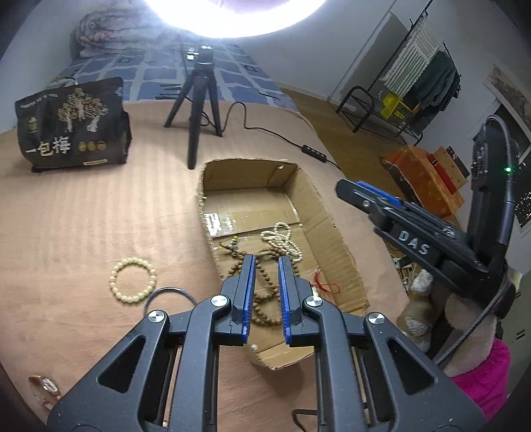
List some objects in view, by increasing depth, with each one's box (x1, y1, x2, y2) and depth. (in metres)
1. white bead bracelet: [109, 257, 157, 303], 0.191 m
2. brown bead necklace: [220, 236, 300, 327], 0.225 m
3. black tripod: [164, 46, 222, 169], 0.255 m
4. red string bracelet: [311, 267, 341, 295], 0.280 m
5. white bead bracelet: [261, 222, 303, 263], 0.304 m
6. cardboard box: [199, 159, 369, 370], 0.323 m
7. yellow box: [380, 92, 411, 122], 1.570 m
8. black clothes rack: [336, 0, 453, 146], 1.605 m

